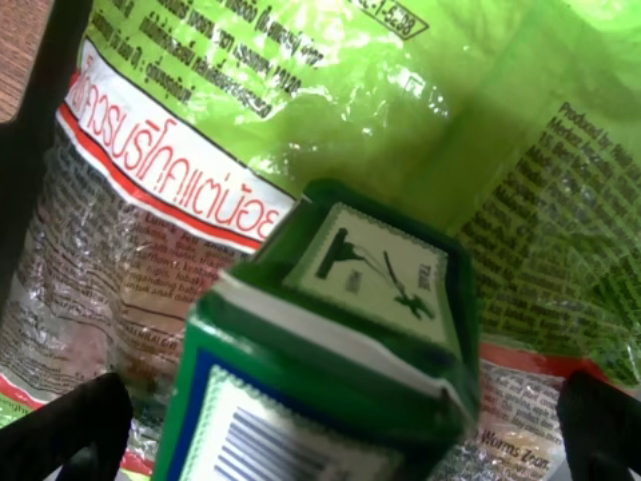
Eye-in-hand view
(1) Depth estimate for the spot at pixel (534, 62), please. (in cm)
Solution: The z-distance from the camera to the spot at pixel (534, 62) is 6.2 cm.
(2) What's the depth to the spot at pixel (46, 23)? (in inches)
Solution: From the viewpoint of this photo, the spot at pixel (46, 23) is 3.1 in away.
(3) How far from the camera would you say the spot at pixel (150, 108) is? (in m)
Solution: The spot at pixel (150, 108) is at a depth of 0.073 m.
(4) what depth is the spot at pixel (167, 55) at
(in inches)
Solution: In this image, the depth of the spot at pixel (167, 55) is roughly 2.8 in.
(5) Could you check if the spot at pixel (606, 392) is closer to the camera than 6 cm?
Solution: no
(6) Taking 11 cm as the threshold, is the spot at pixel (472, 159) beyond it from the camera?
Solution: no
